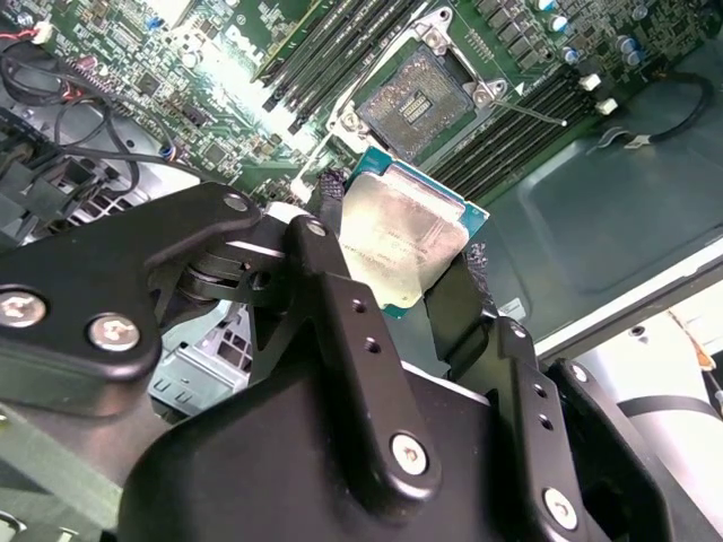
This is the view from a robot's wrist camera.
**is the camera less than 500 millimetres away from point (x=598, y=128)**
yes

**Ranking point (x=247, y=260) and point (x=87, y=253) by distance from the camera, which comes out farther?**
point (x=247, y=260)

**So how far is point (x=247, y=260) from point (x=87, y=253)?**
38 millimetres

